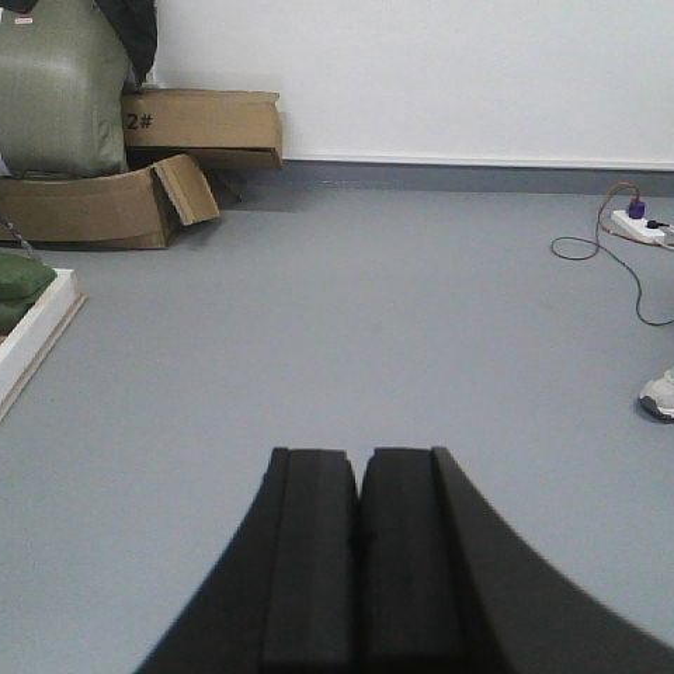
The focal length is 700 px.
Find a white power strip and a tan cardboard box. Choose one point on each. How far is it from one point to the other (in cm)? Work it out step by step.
White power strip: at (635, 228), depth ≈ 234.6 cm
Tan cardboard box: at (229, 129), depth ≈ 225.4 cm
Offset across the image ≈ 137.7 cm
Depth offset = 234.6 − 225.4 = 9.2 cm
Straight-line distance = √(offset across the image² + depth offset²) = √(137.7² + 9.2²) = 138.0 cm
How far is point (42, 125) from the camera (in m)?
1.958
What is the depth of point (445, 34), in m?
2.347
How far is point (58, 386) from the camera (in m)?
1.607
